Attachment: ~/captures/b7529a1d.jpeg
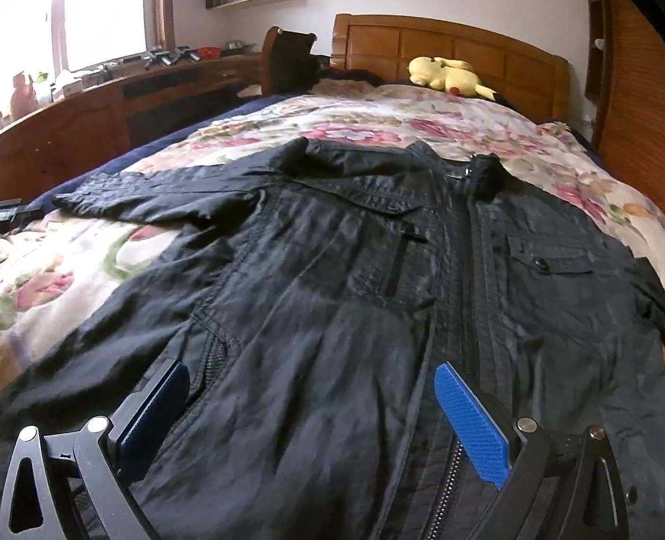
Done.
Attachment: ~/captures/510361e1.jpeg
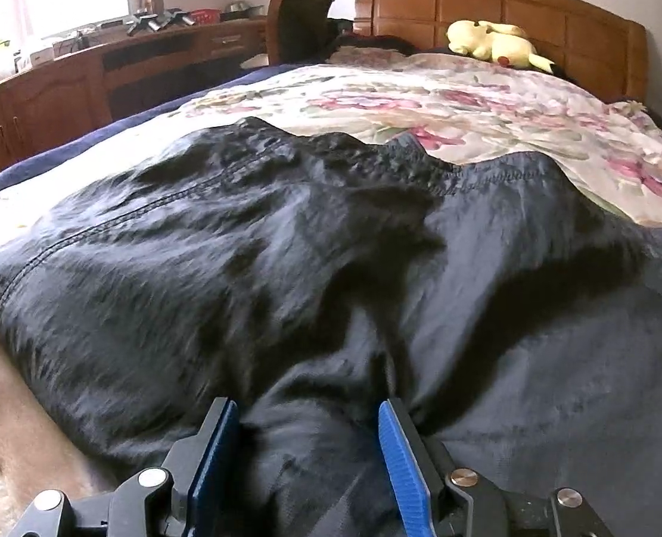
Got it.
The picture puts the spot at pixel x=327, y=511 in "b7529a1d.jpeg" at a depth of 0.095 meters.
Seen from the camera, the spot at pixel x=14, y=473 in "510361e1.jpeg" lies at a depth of 0.090 meters.
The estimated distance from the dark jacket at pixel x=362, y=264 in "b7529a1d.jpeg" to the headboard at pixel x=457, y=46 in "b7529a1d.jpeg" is 1.743 meters.
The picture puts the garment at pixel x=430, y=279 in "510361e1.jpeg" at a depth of 0.188 meters.
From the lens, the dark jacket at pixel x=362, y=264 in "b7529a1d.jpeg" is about 0.239 meters away.
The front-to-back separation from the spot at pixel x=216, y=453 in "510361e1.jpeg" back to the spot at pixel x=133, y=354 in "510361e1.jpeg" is 0.053 meters.
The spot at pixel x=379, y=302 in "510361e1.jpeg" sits 0.174 meters from the camera.
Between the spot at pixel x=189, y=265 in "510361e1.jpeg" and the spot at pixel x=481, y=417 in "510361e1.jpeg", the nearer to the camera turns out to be the spot at pixel x=481, y=417 in "510361e1.jpeg".
